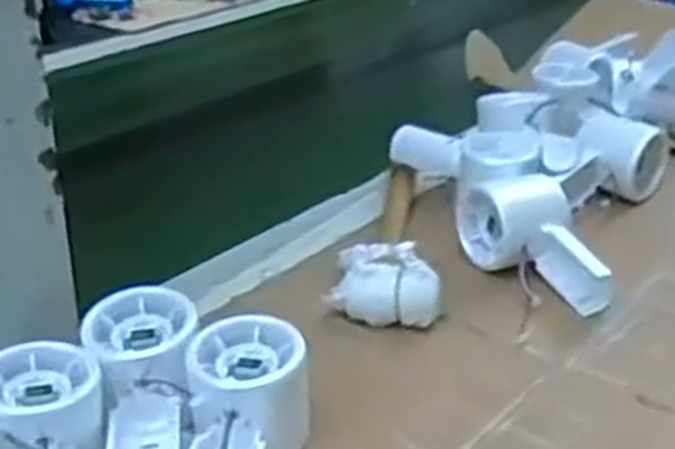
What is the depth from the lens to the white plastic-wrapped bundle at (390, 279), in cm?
63.2
